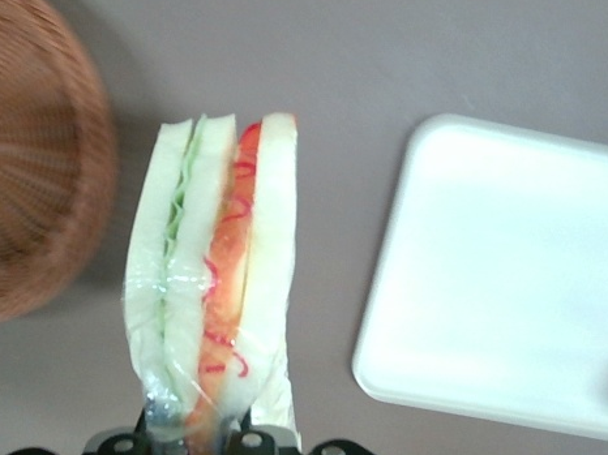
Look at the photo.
1. is pixel (495, 54) closer than 29 centimetres to the camera
Reply YES or NO.
NO
2. Locate any tray with one point. (Use absent if it's out of view.)
(530, 270)
